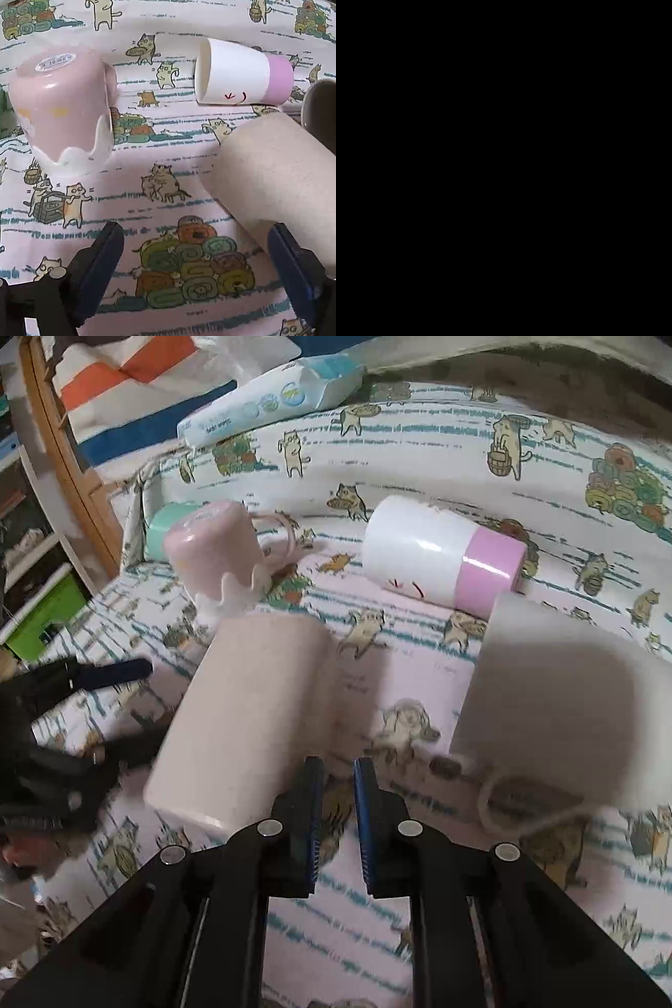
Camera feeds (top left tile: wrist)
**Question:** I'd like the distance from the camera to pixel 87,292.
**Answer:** Roughly 7.4 centimetres from the viewpoint.

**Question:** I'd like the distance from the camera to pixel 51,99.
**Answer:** Roughly 14.5 centimetres from the viewpoint.

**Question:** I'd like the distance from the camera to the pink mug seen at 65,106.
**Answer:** Roughly 15.2 centimetres from the viewpoint.

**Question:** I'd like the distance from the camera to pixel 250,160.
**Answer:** Roughly 13.5 centimetres from the viewpoint.

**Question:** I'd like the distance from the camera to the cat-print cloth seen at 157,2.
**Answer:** Roughly 22.2 centimetres from the viewpoint.

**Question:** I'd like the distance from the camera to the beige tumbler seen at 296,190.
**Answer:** Roughly 11.1 centimetres from the viewpoint.

